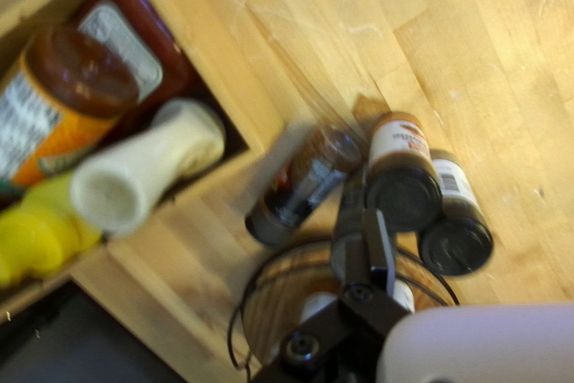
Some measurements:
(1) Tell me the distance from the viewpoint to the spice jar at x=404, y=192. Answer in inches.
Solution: About 8.2 in.
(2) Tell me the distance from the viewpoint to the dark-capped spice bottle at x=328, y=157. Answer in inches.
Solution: About 10.9 in.
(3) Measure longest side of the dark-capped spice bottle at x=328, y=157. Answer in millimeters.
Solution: Looks like 118 mm.
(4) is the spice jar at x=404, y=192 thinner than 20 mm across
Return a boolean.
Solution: False
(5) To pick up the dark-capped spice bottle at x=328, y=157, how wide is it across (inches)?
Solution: Best guess: 1.5 in.
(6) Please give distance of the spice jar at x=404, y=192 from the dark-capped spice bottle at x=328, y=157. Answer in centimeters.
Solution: roughly 8.4 cm
